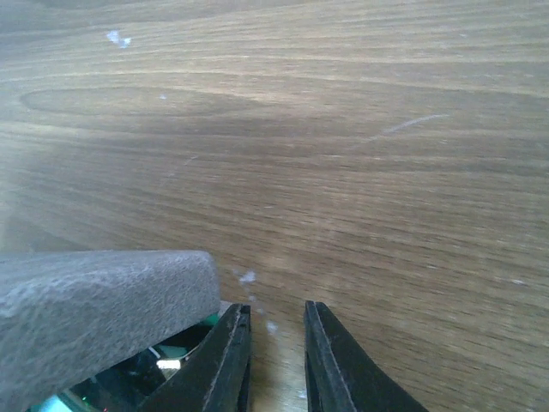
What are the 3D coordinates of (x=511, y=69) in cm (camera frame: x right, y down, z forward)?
(6.5, -3.8, 9.1)

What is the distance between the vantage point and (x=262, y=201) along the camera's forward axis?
0.117 meters

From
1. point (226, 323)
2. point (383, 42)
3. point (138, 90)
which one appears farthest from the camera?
point (138, 90)

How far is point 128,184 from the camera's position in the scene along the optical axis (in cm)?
14.6

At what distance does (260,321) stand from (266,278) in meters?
0.014

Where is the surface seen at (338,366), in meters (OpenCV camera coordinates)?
(0.011, 0.029, 0.061)

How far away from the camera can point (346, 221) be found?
10.4cm

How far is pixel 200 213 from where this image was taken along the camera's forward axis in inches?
5.01

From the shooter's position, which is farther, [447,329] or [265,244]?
[265,244]

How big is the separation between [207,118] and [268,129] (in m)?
0.029

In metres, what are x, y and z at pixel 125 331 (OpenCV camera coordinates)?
(-0.030, 0.024, 0.066)

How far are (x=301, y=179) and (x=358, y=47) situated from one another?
0.048 meters

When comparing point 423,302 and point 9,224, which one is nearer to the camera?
point 423,302

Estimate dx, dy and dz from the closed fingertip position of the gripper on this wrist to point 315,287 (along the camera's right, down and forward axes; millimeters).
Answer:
(12, -8, 9)

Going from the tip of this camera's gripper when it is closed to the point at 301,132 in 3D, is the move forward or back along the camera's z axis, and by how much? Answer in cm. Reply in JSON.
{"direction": "forward", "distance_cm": 1.9}

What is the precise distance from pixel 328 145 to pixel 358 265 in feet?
0.130

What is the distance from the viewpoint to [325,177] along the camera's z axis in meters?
0.109

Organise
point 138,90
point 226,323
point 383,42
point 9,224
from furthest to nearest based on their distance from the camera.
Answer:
point 9,224
point 138,90
point 383,42
point 226,323

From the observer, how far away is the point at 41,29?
0.196 meters

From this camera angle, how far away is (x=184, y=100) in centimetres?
14.0

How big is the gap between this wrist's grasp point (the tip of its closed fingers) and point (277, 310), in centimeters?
1.3

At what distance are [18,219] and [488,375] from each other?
0.214m

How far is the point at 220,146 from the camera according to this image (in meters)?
0.128

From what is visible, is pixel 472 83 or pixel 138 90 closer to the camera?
pixel 472 83

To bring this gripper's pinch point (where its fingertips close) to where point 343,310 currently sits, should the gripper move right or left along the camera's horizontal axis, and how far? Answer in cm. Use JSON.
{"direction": "right", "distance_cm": 2.0}

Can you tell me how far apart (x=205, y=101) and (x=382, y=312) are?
101 mm

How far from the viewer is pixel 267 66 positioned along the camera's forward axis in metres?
0.125
